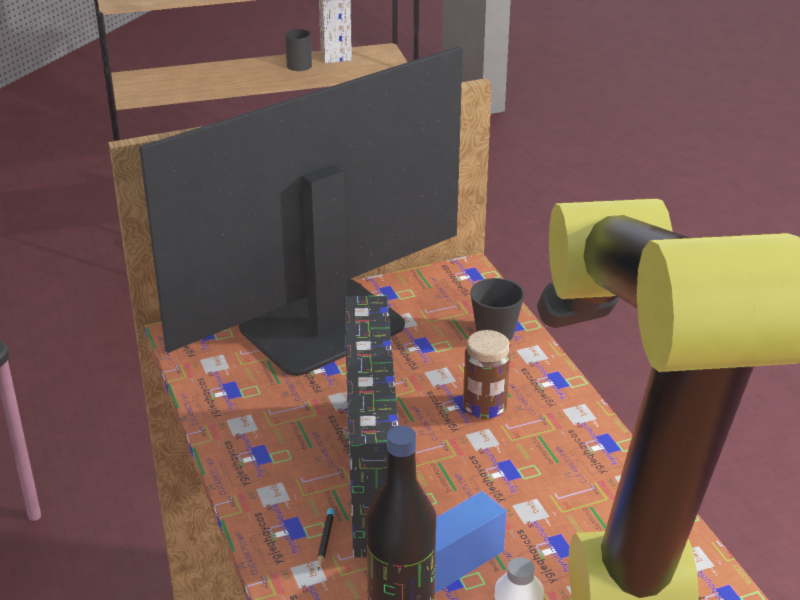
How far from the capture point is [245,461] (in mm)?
1743

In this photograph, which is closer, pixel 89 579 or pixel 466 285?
pixel 466 285

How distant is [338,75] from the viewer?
137.56 inches

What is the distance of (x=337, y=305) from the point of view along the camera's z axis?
195.1 cm

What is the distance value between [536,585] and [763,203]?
278.6 cm

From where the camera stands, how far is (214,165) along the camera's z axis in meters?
1.721

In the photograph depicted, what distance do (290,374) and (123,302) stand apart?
1739 millimetres

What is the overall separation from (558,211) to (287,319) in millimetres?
663

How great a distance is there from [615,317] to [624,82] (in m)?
1.494

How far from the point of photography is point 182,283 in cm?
178.1

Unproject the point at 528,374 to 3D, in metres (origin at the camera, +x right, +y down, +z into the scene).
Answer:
(0.190, 0.110, 1.901)

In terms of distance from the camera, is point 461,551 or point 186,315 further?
point 186,315

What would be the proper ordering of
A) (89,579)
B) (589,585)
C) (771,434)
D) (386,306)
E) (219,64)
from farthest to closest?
(219,64) → (771,434) → (89,579) → (386,306) → (589,585)

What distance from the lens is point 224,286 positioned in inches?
72.08

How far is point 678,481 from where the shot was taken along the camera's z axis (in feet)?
3.936

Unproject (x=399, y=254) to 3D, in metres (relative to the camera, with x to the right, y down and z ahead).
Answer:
(-0.001, -0.071, 2.022)

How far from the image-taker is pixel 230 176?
1746 millimetres
